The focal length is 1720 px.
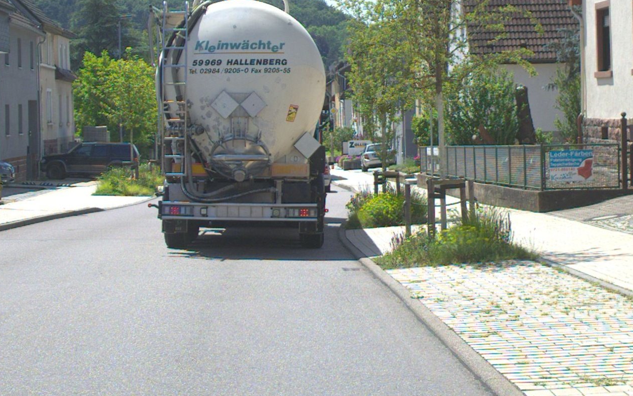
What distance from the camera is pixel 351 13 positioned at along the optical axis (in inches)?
1370

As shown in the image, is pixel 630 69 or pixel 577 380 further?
pixel 630 69

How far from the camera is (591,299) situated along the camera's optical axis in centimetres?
1607

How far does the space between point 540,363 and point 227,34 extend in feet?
44.2

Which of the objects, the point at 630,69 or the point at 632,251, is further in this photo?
the point at 630,69

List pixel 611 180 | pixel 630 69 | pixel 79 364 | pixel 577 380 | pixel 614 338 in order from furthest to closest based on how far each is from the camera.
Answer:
pixel 630 69 → pixel 611 180 → pixel 614 338 → pixel 79 364 → pixel 577 380

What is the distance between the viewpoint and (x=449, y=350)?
13.0 m

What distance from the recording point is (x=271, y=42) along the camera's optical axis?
80.4 ft

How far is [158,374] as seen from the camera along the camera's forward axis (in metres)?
11.4

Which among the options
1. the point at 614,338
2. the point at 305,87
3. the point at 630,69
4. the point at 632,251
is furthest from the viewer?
the point at 630,69

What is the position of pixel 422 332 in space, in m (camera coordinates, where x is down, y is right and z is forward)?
(1.10, 0.87, 14.15)

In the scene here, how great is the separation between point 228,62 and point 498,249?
5.25 meters

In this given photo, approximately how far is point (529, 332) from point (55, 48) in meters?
67.9

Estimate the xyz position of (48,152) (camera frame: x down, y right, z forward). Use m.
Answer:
(-2.09, -12.42, 79.88)

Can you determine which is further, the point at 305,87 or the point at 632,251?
the point at 305,87

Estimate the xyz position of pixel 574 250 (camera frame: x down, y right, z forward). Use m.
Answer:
(0.67, 3.37, 22.50)

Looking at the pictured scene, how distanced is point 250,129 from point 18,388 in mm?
13956

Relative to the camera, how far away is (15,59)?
68008mm

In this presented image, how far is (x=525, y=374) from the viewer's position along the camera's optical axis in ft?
37.1

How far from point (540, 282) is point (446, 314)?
289 cm

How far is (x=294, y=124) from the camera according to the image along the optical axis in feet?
81.1

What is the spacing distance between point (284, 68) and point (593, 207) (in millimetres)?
9988

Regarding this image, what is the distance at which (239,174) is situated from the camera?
25.0m
